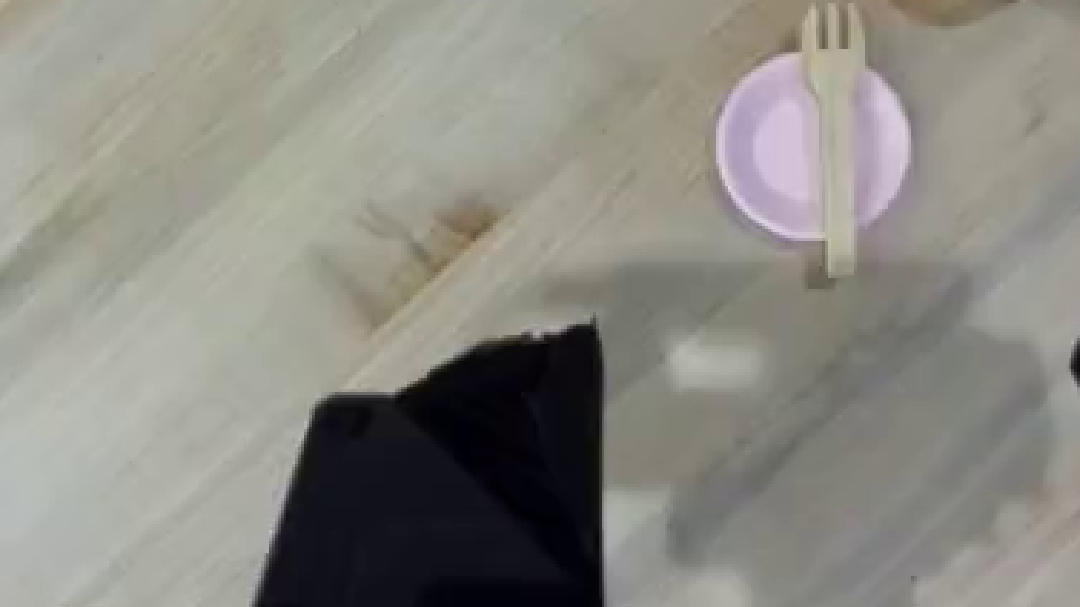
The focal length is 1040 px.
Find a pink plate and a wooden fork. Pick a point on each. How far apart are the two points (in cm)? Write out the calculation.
Pink plate: at (772, 158), depth ≈ 44.0 cm
Wooden fork: at (832, 136), depth ≈ 43.3 cm
Offset in the image plane ≈ 2.5 cm
Depth offset = 44.0 - 43.3 = 0.7 cm
Distance = √(offset in the image plane² + depth offset²) = √(2.5² + 0.7²) = 2.6 cm
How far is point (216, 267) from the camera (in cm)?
45.8
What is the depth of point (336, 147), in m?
0.459
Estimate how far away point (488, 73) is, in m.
0.456
